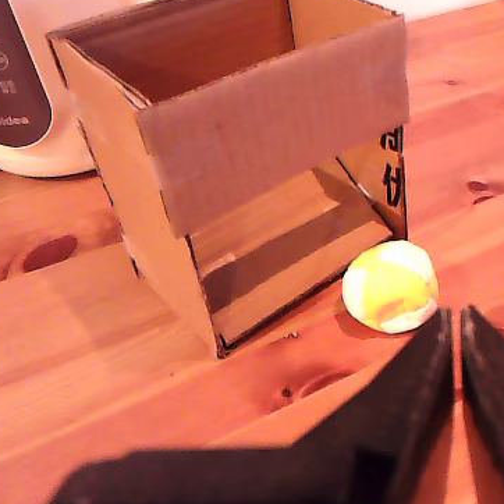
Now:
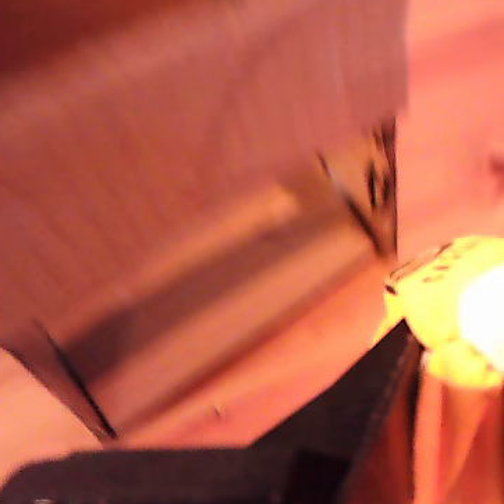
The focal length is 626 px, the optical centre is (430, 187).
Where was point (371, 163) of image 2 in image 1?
[387, 166]
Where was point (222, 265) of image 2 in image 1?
[291, 243]
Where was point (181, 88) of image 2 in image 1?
[295, 81]
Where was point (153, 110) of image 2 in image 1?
[282, 92]
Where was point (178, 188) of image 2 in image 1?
[287, 146]
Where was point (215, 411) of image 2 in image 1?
[291, 335]
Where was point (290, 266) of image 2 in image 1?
[336, 244]
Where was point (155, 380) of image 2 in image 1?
[252, 314]
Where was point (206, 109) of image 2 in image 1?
[305, 96]
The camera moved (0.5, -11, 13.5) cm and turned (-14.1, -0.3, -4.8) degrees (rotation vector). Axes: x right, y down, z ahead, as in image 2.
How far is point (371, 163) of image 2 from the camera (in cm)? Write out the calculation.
Same point in image 1: (387, 166)
Lens distortion: small
With the camera's turn undone = (387, 166) rotated by (14.1, 0.3, 4.8) degrees = (397, 4)
Shift in y = 4 − 163 = -159 px
Pixels from centre = 4 − 187 = -183 px
Depth = (focal length × move down − pixels from centre × move ahead) / shift = (626 × (-11) − (-183) × 13.5) / (-159) = (-6886 − (-2470.5)) / (-159) = -4415.5 / (-159) = 27.8 cm
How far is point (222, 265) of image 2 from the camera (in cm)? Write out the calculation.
Same point in image 1: (291, 243)
Lens distortion: small
With the camera's turn undone = (291, 243) rotated by (14.1, 0.3, 4.8) degrees = (295, 76)
Shift in y = 76 − 265 = -189 px
Pixels from centre = 76 − 187 = -111 px
Depth = (focal length × move down − pixels from centre × move ahead) / shift = (626 × (-11) − (-111) × 13.5) / (-189) = (-6886 − (-1498.5)) / (-189) = -5387.5 / (-189) = 28.5 cm
